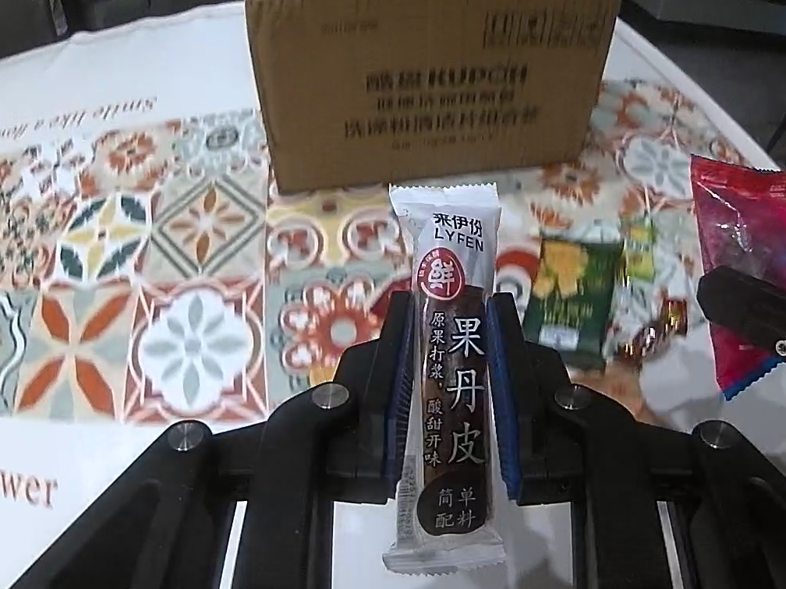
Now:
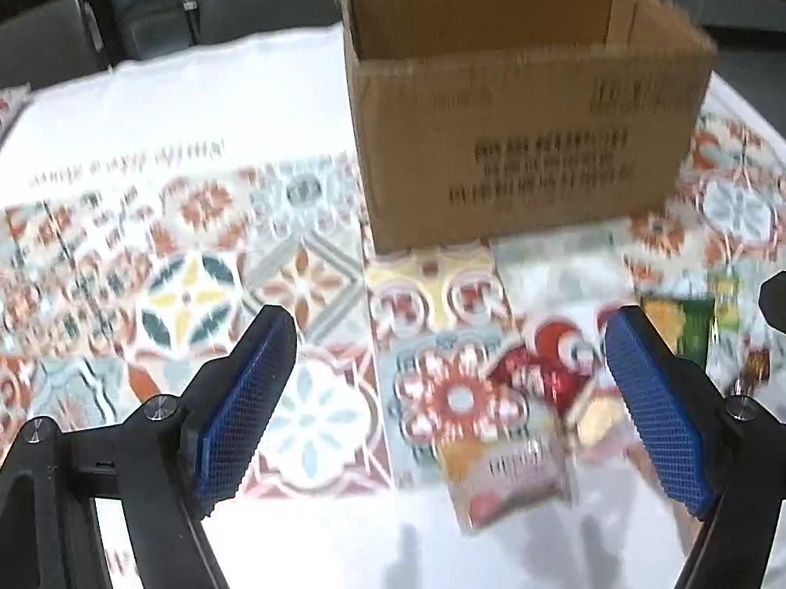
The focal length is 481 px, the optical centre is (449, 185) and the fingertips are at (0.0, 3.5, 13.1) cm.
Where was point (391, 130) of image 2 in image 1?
[283, 58]
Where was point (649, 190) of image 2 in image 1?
[559, 136]
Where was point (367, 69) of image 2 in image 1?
out of view
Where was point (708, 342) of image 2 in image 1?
[614, 287]
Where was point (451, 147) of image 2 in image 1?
[343, 78]
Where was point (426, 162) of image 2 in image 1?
[319, 93]
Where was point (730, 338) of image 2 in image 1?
[643, 288]
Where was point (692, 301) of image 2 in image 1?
[598, 244]
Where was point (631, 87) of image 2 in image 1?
[526, 20]
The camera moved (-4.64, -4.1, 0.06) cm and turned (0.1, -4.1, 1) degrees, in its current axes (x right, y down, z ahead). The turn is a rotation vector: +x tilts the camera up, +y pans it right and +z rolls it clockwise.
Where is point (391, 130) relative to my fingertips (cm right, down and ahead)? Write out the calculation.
In image 1: (283, 58)
Lens distortion: too large to triangulate
Depth ≈ 26.2 cm
Right of the camera = (x - centre x) · depth / focal length = (391 - 449) · 26.2 / 481 = -3.2 cm
Down from the camera = (y - centre y) · depth / focal length = (130 - 185) · 26.2 / 481 = -3.0 cm
Offset = (right, down, depth) - fingertips = (-3.2, -3.0, 26.2) - (0.0, 3.5, 13.1) = (-3.2, -6.5, 13.1) cm
Between the fingers? no
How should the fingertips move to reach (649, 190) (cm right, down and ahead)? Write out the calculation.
In image 1: (559, 136)
Lens distortion: small
With the camera's turn undone = (559, 136) rotated by (-0.1, 4.1, -1) degrees = (595, 134)
Shift in y = 134 - 190 = -56 px
Pixels from centre = 134 - 185 = -51 px
Depth = (focal length · move down - pixels from centre · move ahead) / shift = (481 · (-4.1) - (-51) · 0.06) / (-56) = (-1972.1 - (-3.06)) / (-56) = -1969.04 / (-56) = 35.2 cm
Right of the camera ≈ 15.6 cm
Down from the camera ≈ 0.4 cm
Offset = (right, down, depth) - fingertips = (15.6, 0.4, 35.2) - (0.0, 3.5, 13.1) = (15.6, -3.1, 22.1) cm
Between the fingers? no
